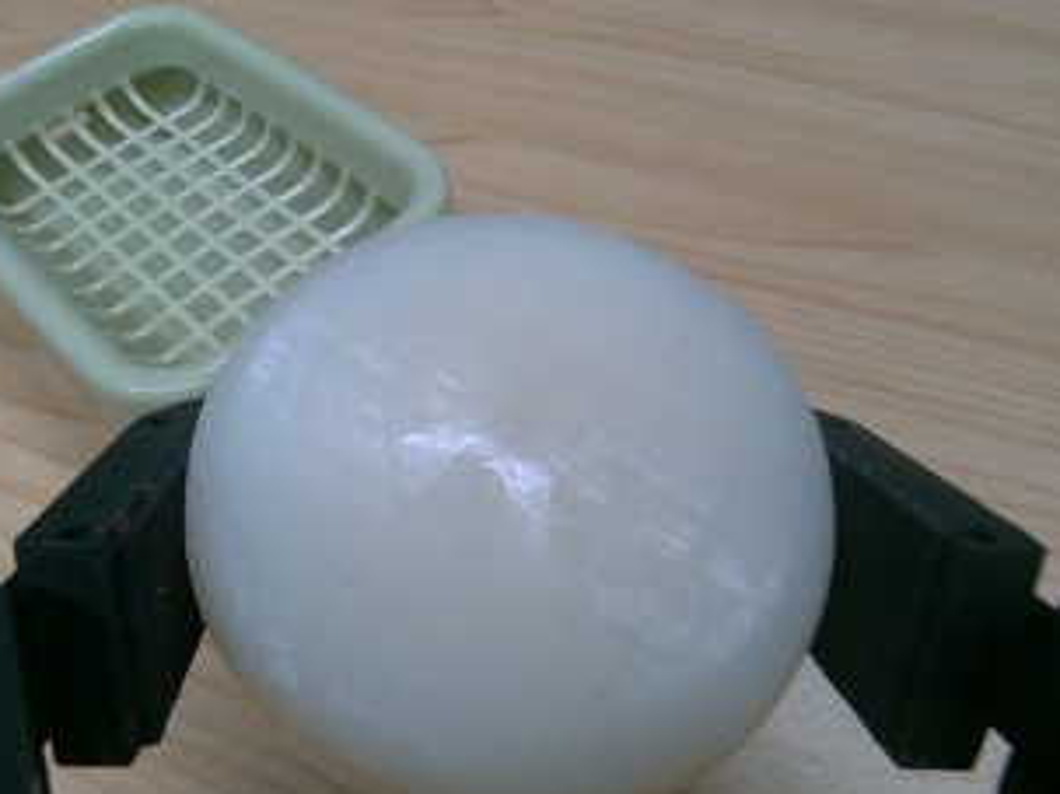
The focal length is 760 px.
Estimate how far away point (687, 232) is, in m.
0.186
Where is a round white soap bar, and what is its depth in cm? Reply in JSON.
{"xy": [512, 519], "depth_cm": 6.8}
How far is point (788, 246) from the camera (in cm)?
18.1
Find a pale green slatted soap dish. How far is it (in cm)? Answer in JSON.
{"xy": [152, 173], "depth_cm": 19.5}
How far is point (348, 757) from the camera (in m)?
0.066
